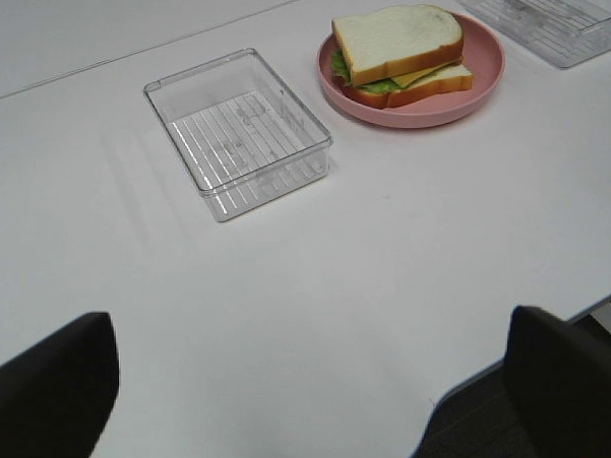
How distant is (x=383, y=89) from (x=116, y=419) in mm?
399

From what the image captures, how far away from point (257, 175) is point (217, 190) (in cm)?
3.9

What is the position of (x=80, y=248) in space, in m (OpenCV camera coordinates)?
(-0.207, 0.018, 0.468)

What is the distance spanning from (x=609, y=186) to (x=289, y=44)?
0.413m

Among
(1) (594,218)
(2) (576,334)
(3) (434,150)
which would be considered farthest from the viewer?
(3) (434,150)

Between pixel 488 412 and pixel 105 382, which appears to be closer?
pixel 105 382

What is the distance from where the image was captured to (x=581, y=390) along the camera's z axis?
0.306ft

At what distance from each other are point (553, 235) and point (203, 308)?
302mm

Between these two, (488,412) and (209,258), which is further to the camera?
(488,412)

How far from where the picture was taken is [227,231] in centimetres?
46.5

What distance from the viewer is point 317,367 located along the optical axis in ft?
1.231

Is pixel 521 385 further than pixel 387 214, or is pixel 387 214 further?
pixel 387 214

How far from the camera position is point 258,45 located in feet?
2.171

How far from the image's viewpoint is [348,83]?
0.545 meters

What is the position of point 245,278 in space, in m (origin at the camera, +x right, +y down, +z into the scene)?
(-0.051, 0.042, 0.430)

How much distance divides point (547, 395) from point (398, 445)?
257mm

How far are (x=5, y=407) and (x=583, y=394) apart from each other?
0.098 m

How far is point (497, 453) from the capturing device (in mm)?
997

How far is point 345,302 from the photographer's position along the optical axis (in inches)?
16.05

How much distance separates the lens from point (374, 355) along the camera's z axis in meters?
0.377

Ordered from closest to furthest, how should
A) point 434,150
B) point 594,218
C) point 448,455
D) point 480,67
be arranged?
point 594,218
point 434,150
point 480,67
point 448,455

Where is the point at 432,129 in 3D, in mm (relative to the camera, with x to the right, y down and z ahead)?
(135, -106, 528)

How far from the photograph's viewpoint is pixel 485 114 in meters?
0.537
